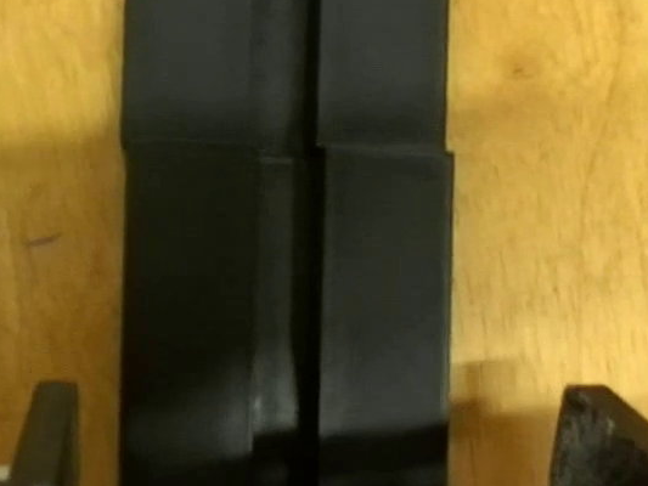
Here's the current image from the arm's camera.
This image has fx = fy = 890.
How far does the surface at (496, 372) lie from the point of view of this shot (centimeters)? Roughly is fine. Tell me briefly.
Measured from the camera, the surface at (496, 372) is 20 centimetres away.
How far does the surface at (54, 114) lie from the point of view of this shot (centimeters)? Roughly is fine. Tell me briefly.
Measured from the camera, the surface at (54, 114) is 18 centimetres away.
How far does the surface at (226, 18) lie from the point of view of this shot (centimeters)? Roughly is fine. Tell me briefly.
Measured from the camera, the surface at (226, 18) is 18 centimetres away.
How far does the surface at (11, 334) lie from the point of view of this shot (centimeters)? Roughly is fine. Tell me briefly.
Measured from the camera, the surface at (11, 334) is 17 centimetres away.
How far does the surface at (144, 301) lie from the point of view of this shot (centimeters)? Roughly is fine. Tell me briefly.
Measured from the camera, the surface at (144, 301) is 17 centimetres away.
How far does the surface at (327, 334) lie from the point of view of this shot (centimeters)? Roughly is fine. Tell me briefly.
Measured from the camera, the surface at (327, 334) is 18 centimetres away.
